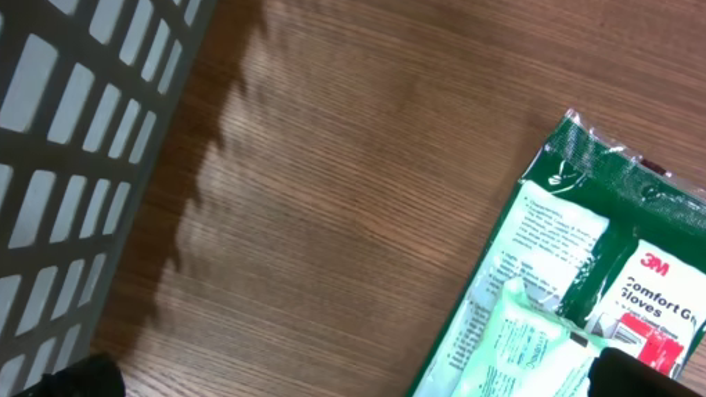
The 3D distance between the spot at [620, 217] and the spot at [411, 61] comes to one hundred fifty-two millimetres.
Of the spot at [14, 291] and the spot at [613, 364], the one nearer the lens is the spot at [613, 364].
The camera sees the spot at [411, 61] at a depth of two hundred seventy-six millimetres.
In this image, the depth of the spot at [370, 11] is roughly two hundred seventy-eight millimetres.
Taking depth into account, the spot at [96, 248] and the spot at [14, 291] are fifty-seven millimetres apart.
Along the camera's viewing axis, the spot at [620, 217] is two hundred fifty-four millimetres out.
